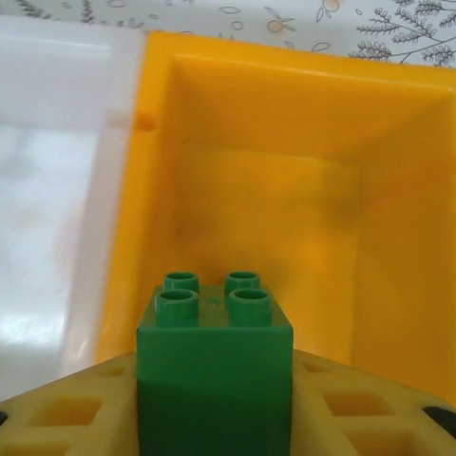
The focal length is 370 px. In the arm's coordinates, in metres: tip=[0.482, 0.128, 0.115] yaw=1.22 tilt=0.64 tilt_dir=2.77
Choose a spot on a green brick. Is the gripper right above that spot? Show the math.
Green brick: pixel (215, 352)
Going straight down, the gripper lands at: (212, 369)
Error right in the image ≈ 0.001 m
Error up in the image ≈ 0.007 m
Image right, in the arm's axes = (cos(yaw), sin(yaw)) = (cos(1.22), sin(1.22)) = (0.344, 0.939)
Image up, in the arm's axes = (-sin(yaw), cos(yaw)) = (-0.939, 0.344)
Move = error right × image right + error up × image up = 0.001 × (0.344, 0.939) + 0.007 × (-0.939, 0.344) = (-0.006, 0.003) m
Goal = tip + move = (0.482, 0.128) + (-0.006, 0.003) = (0.476, 0.131) m
Length of the move = √((-0.006)² + 0.003²) = 0.007 m
Lined up (within 0.02 m)? 0.007 < 0.02, so yes
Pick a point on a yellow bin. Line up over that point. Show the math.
Yellow bin: pixel (405, 190)
Going straight down, the gripper lands at: (212, 369)
Error right in the image ≈ 0.085 m
Error up in the image ≈ 0.063 m
Image right, in the arm's axes = (cos(yaw), sin(yaw)) = (cos(1.22), sin(1.22)) = (0.344, 0.939)
Image up, in the arm's axes = (-sin(yaw), cos(yaw)) = (-0.939, 0.344)
Move = error right × image right + error up × image up = 0.085 × (0.344, 0.939) + 0.063 × (-0.939, 0.344) = (-0.030, 0.101) m
Goal = tip + move = (0.482, 0.128) + (-0.030, 0.101) = (0.452, 0.229) m
Length of the move = √((-0.030)² + 0.101²) = 0.105 m
Already lined up (within 0.02 m)? 0.105 ≥ 0.02, so no
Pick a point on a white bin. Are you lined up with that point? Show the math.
White bin: pixel (16, 190)
Going straight down, the gripper lands at: (212, 369)
Error right in the image ≈ -0.102 m
Error up in the image ≈ 0.078 m
Image right, in the arm's axes = (cos(yaw), sin(yaw)) = (cos(1.22), sin(1.22)) = (0.344, 0.939)
Image up, in the arm's axes = (-sin(yaw), cos(yaw)) = (-0.939, 0.344)
Move = error right × image right + error up × image up = -0.102 × (0.344, 0.939) + 0.078 × (-0.939, 0.344) = (-0.108, -0.069) m
Goal = tip + move = (0.482, 0.128) + (-0.108, -0.069) = (0.374, 0.059) m
Length of the move = √((-0.108)² + (-0.069)²) = 0.128 m
Lined up (within 0.02 m)? 0.128 ≥ 0.02, so no
